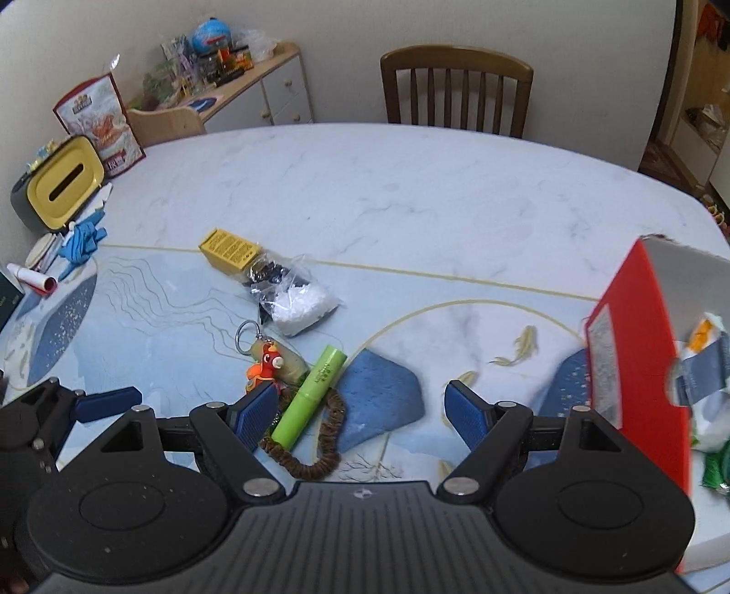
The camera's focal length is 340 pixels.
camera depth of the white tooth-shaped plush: Not in this picture.
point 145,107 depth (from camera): 62.5cm.
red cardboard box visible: Yes.
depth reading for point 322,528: 4.6cm.
